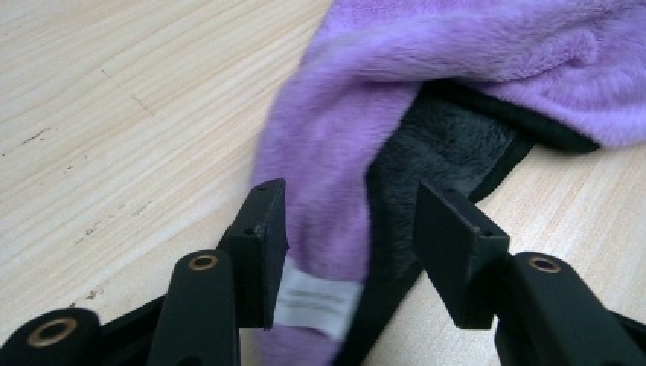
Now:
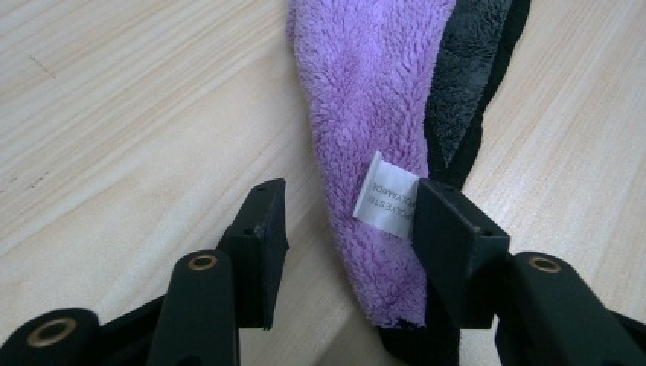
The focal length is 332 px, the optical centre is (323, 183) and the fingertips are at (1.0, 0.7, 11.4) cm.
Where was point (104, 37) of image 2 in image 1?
[195, 80]
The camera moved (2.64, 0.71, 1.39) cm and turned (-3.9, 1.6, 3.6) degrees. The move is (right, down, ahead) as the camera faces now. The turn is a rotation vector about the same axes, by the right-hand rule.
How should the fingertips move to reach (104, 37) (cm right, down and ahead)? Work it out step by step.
Same point in image 1: (195, 80)
Lens distortion: small
Corrected for the turn = (195, 80) rotated by (3.9, -1.6, -3.6) degrees = (174, 62)
Shift in x = 174 − 104 = 70 px
Pixels from centre = 174 − 323 = -149 px
Depth = (focal length × move right − pixels from centre × move ahead) ÷ shift = (332 × 2.64 − (-149) × 1.39) ÷ 70 = (876.48 − (-207.11)) ÷ 70 = 1083.59 ÷ 70 = 15.5 cm
Right of the camera ≈ -10.4 cm
Down from the camera ≈ -6.9 cm
From the fingertips = (right, down, depth) − fingertips = (-10.4, -6.9, 15.5) − (1.0, 0.7, 11.4) = (-11.4, -7.6, 4.1) cm
Would the fingertips close on that exact spot? no
